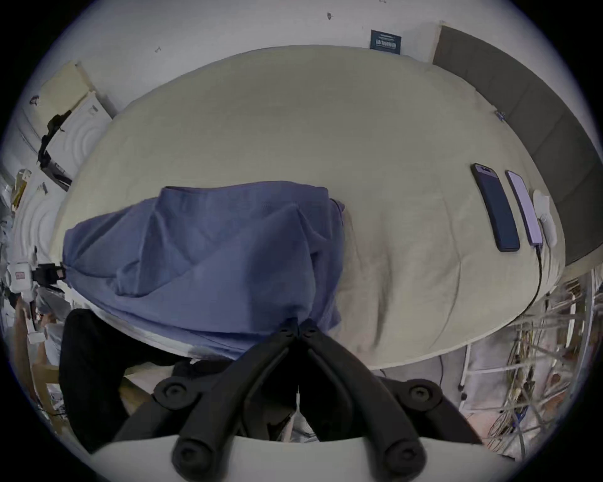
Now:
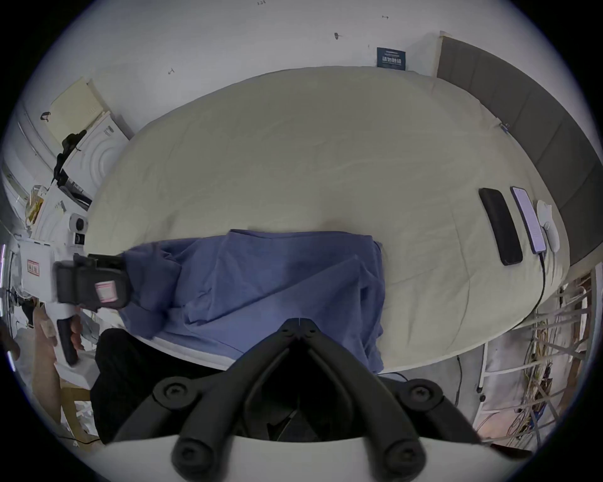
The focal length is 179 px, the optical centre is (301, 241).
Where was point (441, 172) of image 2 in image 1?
[427, 141]
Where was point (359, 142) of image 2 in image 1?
[334, 106]
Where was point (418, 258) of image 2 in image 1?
[395, 228]
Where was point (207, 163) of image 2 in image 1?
[174, 132]
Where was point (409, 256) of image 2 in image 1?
[384, 225]
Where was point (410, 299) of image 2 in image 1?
[384, 279]
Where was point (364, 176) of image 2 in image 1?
[335, 137]
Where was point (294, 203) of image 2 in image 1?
[250, 163]
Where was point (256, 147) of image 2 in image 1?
[224, 113]
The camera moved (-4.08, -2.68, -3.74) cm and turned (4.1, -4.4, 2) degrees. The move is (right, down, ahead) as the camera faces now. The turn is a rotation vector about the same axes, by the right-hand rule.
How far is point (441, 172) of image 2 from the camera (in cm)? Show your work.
Match in image 1: (427, 141)
Lens distortion: too large to triangulate
Estimated depth ~ 24.3 cm
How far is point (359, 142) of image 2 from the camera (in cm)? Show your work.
Match in image 1: (334, 106)
Lens distortion: too large to triangulate
Estimated depth ~ 29.1 cm
